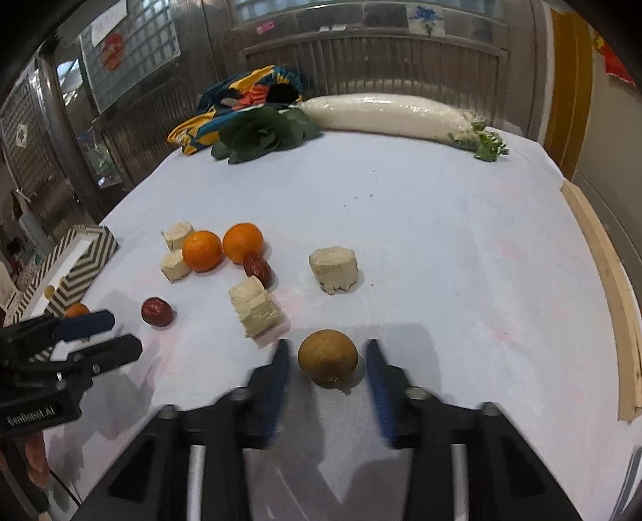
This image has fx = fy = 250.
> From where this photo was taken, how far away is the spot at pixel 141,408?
0.117 m
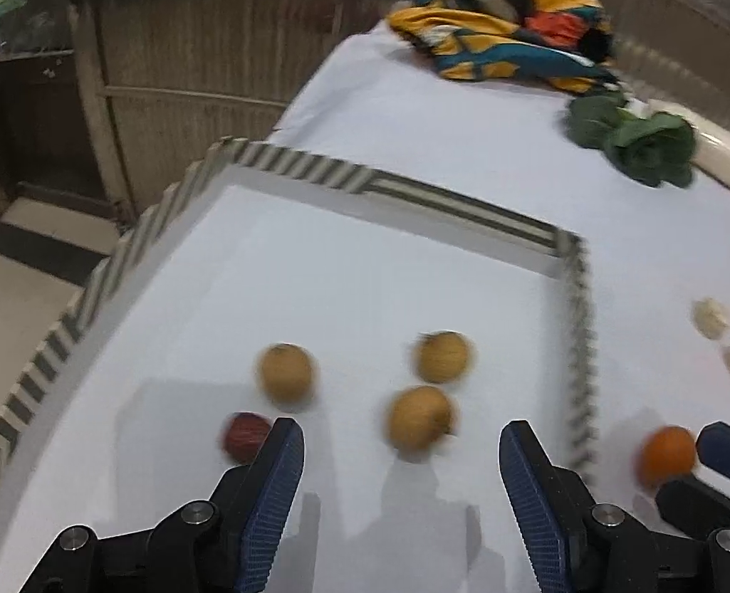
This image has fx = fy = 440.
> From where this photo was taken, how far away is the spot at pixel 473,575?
0.142 m
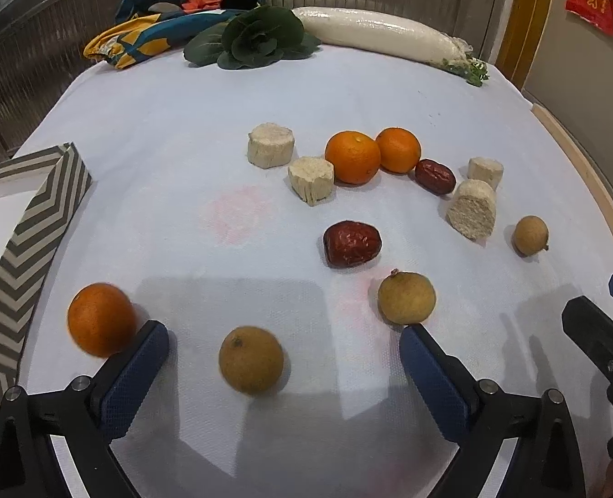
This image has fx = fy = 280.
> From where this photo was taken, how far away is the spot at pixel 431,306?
0.111 m
